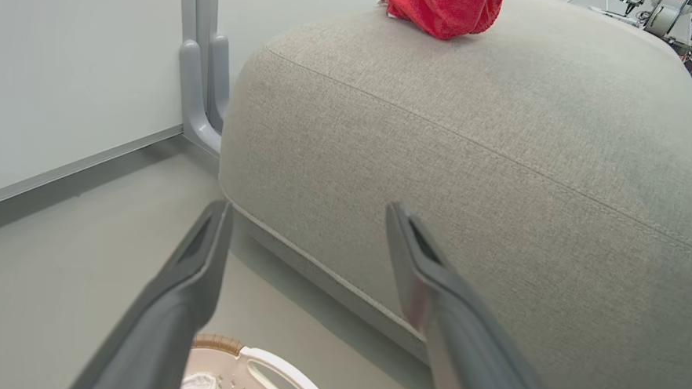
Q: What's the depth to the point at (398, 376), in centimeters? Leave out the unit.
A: 51.1
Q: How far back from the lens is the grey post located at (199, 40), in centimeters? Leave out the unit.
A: 69.2
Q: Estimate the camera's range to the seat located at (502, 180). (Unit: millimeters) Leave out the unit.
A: 343
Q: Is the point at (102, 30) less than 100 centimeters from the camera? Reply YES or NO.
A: YES
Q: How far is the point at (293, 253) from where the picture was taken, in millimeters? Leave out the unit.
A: 495
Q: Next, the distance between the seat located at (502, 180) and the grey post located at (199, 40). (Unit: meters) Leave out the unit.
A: 0.600
